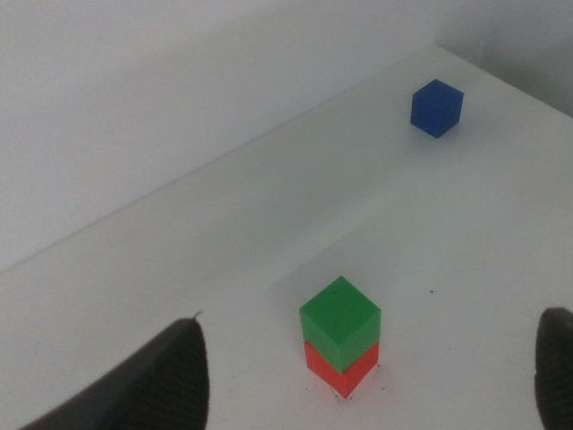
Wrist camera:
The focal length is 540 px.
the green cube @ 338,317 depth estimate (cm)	46
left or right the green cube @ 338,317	left
